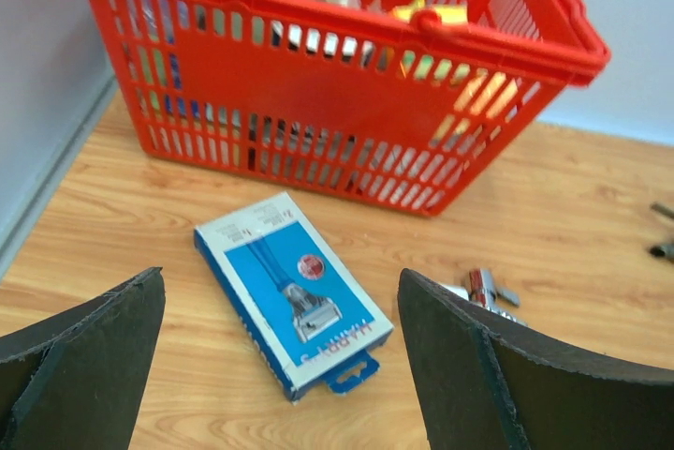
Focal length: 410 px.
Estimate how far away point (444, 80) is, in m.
0.339
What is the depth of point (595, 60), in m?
0.299
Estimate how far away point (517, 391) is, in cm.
7.5
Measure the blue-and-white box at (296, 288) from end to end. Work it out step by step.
Physical size ≈ 20.7 cm
Opposite edges: (247, 207), (355, 386)
Size in the image = √((355 - 247)² + (386 - 207)²) = 209 px
